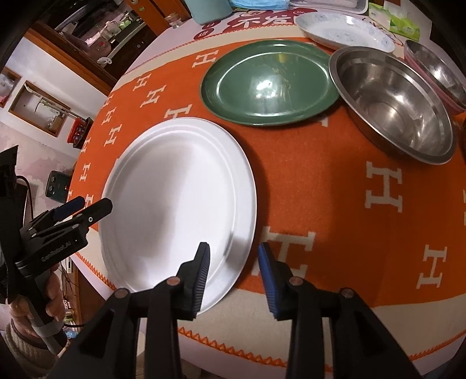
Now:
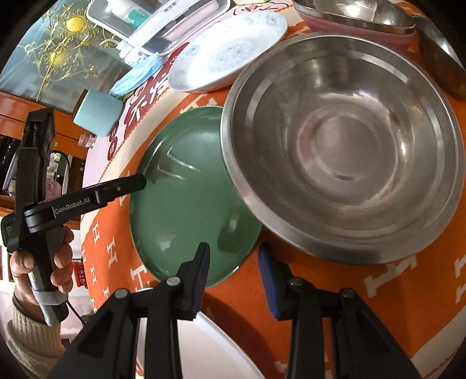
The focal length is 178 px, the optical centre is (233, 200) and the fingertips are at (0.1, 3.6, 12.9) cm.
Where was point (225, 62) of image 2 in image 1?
[339, 39]
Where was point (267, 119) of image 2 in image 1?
[353, 76]
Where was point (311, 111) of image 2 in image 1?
[375, 93]
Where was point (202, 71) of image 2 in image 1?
[320, 32]
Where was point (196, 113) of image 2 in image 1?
[305, 47]
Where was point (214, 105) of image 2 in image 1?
[322, 50]
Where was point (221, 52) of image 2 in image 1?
[339, 32]
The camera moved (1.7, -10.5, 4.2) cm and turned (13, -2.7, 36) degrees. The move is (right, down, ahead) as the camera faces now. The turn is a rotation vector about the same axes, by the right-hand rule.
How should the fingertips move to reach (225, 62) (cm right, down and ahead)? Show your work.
Same point in image 1: (339, 39)
Lens distortion: too large to triangulate
Estimated depth ~ 18.0 cm
Right of the camera ~ -1.1 cm
Down from the camera ~ -17.9 cm
From the fingertips = (right, down, depth) - fingertips = (-1.1, -17.9, 18.0) - (0.1, 3.6, 12.9) = (-1.2, -21.5, 5.1) cm
Between the fingers? no
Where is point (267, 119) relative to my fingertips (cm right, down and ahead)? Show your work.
Same point in image 1: (353, 76)
Lens distortion: too large to triangulate
Estimated depth ~ 11.1 cm
Right of the camera ~ 2.3 cm
Down from the camera ~ -5.5 cm
From the fingertips = (right, down, depth) - fingertips = (2.3, -5.5, 11.1) - (0.1, 3.6, 12.9) = (2.2, -9.1, -1.8) cm
Between the fingers? no
